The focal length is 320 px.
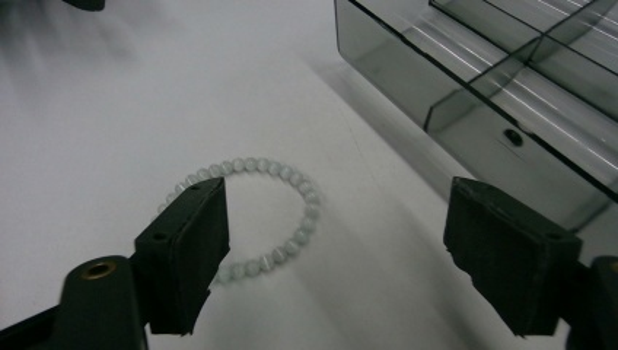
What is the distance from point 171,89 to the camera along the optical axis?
0.583ft

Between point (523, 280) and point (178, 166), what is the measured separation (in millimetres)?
139

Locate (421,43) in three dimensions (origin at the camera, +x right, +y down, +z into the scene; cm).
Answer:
(6.0, -7.0, 16.8)

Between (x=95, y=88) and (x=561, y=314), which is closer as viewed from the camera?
(x=561, y=314)

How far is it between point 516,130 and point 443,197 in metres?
0.045

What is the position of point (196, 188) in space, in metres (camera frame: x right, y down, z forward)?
(-0.032, 0.004, 0.091)

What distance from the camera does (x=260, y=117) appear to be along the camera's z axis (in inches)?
6.29

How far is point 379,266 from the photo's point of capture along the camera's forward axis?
118mm

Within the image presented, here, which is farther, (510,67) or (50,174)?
(50,174)

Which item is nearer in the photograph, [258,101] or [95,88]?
[258,101]

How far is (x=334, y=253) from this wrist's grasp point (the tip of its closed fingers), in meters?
0.026

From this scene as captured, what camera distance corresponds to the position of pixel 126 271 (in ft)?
0.204

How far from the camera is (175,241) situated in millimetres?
65

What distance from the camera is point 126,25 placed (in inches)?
8.43

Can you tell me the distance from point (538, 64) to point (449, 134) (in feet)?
0.221

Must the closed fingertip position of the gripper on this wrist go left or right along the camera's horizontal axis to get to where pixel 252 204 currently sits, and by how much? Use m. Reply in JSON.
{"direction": "left", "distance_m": 0.033}

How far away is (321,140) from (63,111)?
0.151 m

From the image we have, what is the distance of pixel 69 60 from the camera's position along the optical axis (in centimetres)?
20.3

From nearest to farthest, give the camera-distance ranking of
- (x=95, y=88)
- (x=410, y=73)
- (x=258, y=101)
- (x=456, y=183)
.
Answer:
(x=456, y=183) → (x=410, y=73) → (x=258, y=101) → (x=95, y=88)

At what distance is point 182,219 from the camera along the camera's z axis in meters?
0.072

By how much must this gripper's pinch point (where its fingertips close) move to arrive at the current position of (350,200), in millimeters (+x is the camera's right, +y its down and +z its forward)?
(9, 4, 20)

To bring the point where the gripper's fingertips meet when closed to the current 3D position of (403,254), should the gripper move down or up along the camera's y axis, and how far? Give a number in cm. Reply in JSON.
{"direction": "down", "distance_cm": 2.3}

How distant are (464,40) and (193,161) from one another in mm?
151

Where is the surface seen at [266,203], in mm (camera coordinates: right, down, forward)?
(-18, 12, 136)

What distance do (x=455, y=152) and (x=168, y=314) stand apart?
0.115 m

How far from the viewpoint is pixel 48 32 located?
221mm

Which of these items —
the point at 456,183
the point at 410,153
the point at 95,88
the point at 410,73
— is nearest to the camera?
the point at 456,183
